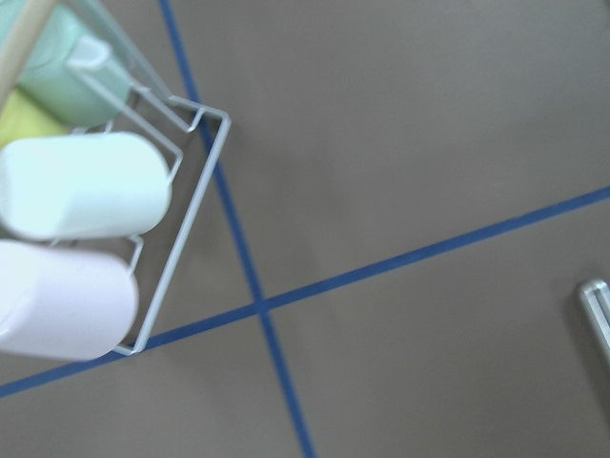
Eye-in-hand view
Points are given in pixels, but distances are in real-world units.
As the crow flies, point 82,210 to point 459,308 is 0.291 meters.
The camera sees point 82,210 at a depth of 0.254 meters.
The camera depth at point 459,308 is 0.369 meters.
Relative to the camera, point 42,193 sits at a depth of 0.244 meters.
